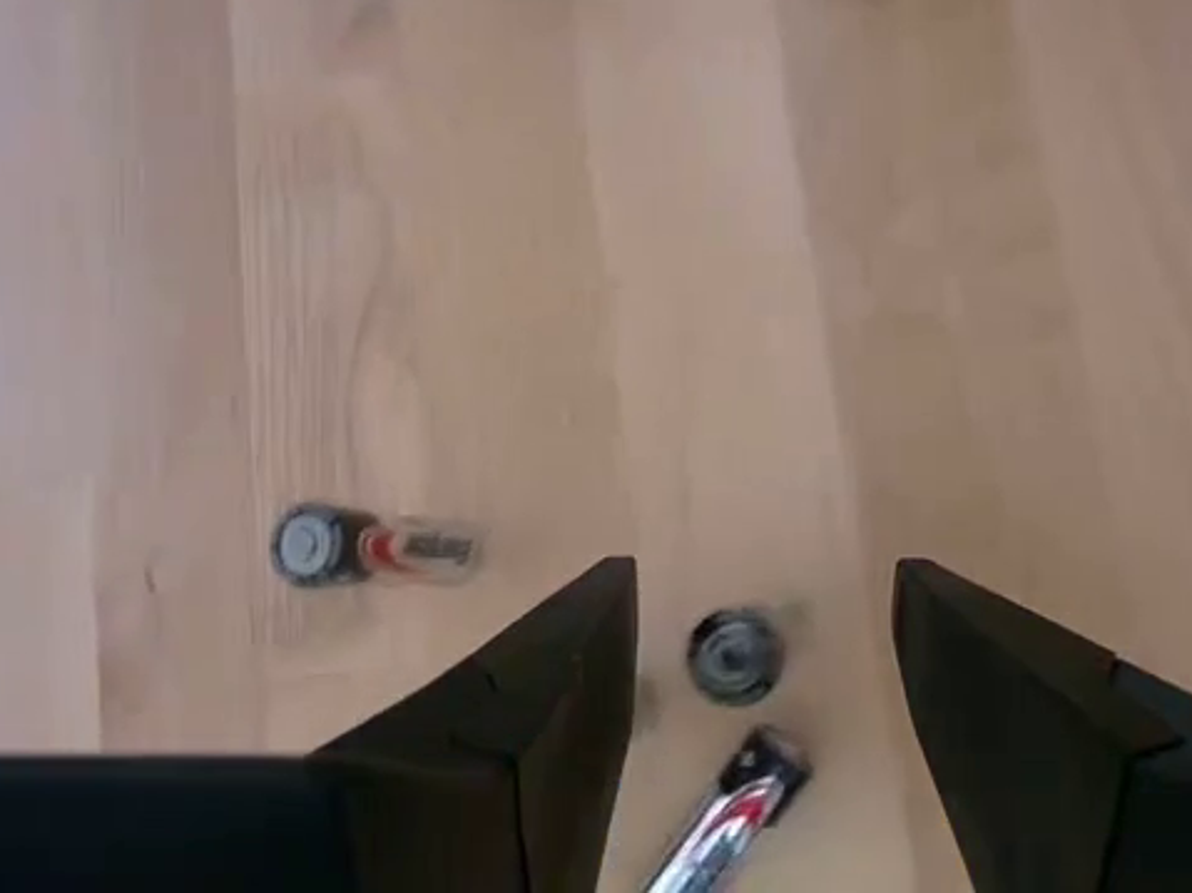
the upright silvery battery near [735, 655] depth from viewpoint: 0.12 m.
